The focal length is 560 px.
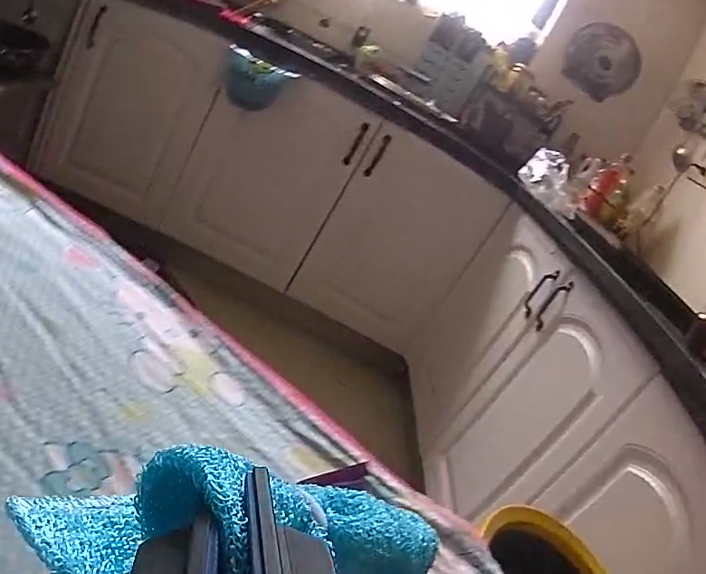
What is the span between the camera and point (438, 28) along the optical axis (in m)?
1.81

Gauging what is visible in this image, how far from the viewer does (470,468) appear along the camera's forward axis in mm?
1099

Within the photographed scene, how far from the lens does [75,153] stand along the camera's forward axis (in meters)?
1.41

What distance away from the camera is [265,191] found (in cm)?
148.1

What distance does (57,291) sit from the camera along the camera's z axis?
1.114 feet

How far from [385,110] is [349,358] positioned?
2.429 feet

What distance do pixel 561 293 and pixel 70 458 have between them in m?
1.04

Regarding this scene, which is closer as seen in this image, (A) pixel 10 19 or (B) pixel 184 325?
(B) pixel 184 325

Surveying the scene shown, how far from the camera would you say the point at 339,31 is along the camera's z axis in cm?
180.5

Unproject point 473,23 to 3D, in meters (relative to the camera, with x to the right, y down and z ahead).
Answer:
(0.477, -0.949, 1.840)

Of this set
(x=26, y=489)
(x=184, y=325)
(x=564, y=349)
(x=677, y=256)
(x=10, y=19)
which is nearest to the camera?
(x=26, y=489)

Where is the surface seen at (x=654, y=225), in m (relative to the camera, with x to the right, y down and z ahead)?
(1.023, -0.231, 1.673)

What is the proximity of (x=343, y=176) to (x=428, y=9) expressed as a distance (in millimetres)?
833

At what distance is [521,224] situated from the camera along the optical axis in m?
1.41

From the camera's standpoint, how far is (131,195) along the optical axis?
4.822ft

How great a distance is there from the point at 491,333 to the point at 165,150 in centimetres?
96.0

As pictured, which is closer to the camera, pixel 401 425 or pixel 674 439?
pixel 674 439

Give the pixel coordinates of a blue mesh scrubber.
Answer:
(91,527)
